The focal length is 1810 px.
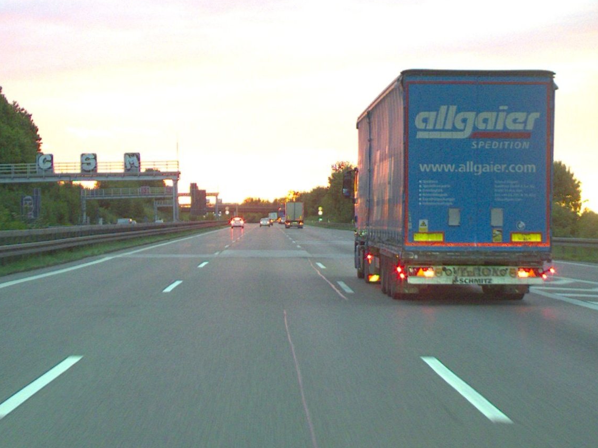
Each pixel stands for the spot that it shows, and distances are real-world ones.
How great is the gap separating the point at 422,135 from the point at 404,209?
4.98 metres

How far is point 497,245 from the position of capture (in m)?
29.7

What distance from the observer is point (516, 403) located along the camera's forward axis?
14629 millimetres

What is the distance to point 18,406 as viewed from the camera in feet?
46.6

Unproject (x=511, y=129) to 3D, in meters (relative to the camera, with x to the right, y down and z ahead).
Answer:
(3.48, -1.54, 29.69)

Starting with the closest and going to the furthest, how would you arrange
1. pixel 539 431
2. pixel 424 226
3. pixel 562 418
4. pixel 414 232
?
pixel 539 431 → pixel 562 418 → pixel 424 226 → pixel 414 232

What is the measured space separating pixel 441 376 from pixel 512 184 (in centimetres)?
1298

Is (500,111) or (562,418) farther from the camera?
(500,111)

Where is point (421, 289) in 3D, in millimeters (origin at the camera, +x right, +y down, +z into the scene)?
(2169, 1150, 32057)

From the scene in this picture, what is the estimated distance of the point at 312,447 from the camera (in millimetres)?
11844

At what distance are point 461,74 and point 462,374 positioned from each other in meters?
13.1

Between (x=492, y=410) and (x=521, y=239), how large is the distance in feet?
51.9

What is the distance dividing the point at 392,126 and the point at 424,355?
61.3 feet

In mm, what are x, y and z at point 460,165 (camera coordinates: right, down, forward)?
(2636, -948, 29615)

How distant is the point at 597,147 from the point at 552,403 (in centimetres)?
1563

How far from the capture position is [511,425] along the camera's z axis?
13143 millimetres

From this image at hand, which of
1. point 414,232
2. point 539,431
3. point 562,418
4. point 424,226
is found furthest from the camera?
point 414,232

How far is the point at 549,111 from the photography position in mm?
29705

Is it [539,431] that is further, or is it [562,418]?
[562,418]

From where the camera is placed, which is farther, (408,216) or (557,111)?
(408,216)

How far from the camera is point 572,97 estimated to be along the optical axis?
2954 cm

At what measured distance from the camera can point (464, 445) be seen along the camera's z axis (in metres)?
12.0

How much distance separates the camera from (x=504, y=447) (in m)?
11.9
